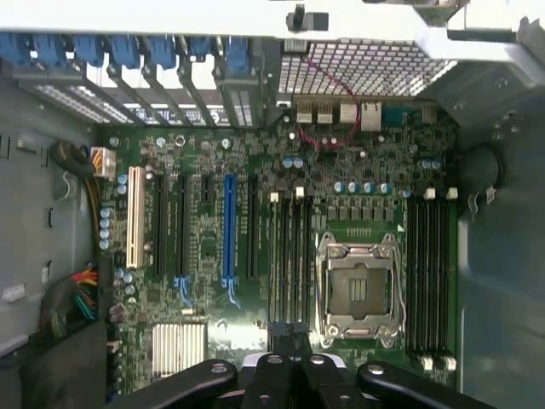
Camera distance of the spot at (144, 16) in cm? Format: JSON
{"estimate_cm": 15.3}
From the camera, how far is the socket @ (358, 285) in cm? Format: JSON
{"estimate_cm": 30.2}
Please compute the straight-line distance between the spot at (417, 310) and the socket @ (358, 285). (in cm) Format: JSON
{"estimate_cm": 6.0}
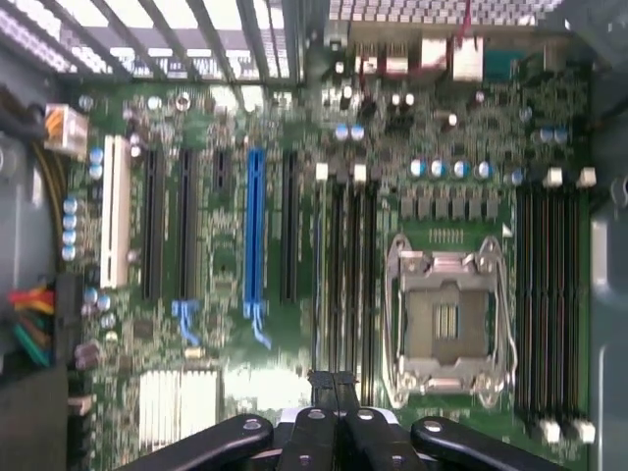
Camera distance of the socket @ (446, 324) in cm? Format: JSON
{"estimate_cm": 23.5}
From the camera, how far is the spot at (89, 41) in cm? Format: JSON
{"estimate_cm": 19.2}
Please compute the straight-line distance between the spot at (76, 443) and the socket @ (446, 324). (in cm) Format: JSON
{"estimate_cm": 23.1}
